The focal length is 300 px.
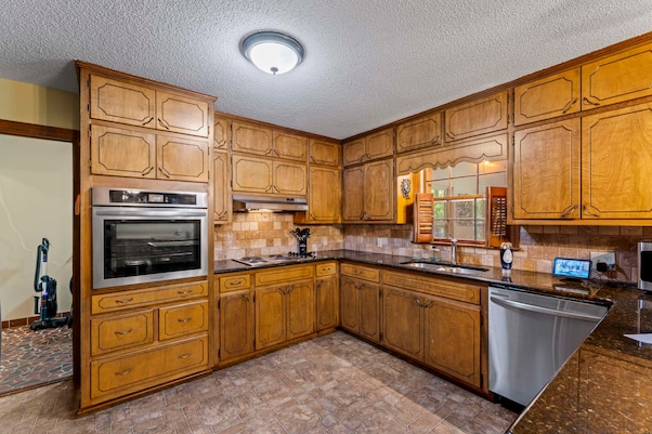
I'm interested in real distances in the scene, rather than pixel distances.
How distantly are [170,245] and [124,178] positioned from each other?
2.07 ft

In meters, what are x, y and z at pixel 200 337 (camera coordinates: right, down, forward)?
(-1.10, 1.06, 2.68)

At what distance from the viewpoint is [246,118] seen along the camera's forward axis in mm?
3333

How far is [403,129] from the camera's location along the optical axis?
11.1 ft

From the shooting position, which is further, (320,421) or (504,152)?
(504,152)

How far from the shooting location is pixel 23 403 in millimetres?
2319

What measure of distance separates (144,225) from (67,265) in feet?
10.3

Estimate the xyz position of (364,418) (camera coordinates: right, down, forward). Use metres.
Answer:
(0.27, 1.43, 2.17)

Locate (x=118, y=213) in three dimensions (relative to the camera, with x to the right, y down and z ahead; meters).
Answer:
(-1.57, -0.03, 2.29)

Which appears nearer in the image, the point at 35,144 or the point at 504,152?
the point at 504,152

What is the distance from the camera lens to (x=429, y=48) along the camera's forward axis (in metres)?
1.98

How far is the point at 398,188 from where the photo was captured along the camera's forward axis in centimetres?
351

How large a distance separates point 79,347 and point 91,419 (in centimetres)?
64

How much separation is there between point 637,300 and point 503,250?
0.93 m

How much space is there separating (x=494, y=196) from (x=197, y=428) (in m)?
2.99

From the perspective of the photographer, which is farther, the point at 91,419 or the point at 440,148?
the point at 440,148

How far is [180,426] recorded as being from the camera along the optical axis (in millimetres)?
2073

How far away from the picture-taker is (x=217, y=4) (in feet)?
5.16

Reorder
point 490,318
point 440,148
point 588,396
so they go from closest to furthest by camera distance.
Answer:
point 588,396
point 490,318
point 440,148

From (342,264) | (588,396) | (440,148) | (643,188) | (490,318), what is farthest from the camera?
(342,264)

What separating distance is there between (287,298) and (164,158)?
6.03 feet

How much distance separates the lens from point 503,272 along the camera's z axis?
8.62ft

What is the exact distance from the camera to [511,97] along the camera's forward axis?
98.4 inches
